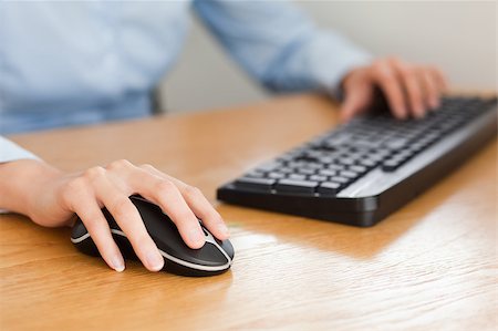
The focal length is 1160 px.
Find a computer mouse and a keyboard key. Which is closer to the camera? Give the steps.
Computer mouse: at (164, 241), depth ≈ 74.5 cm
Keyboard key: at (296, 186), depth ≈ 85.9 cm
Depths: 74.5 < 85.9
Answer: computer mouse
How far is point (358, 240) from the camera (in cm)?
81.1
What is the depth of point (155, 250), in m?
0.743
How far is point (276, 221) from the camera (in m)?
0.852
